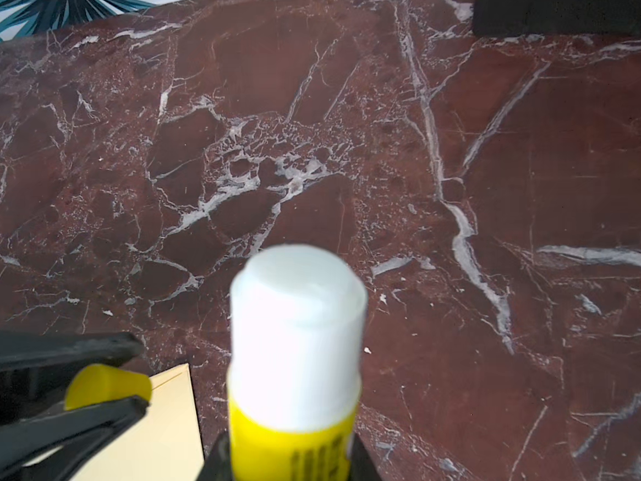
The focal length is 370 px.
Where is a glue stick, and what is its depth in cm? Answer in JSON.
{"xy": [299, 295], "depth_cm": 5.8}
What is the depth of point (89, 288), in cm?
40.5
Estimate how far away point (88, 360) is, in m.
0.164
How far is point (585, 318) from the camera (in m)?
0.254
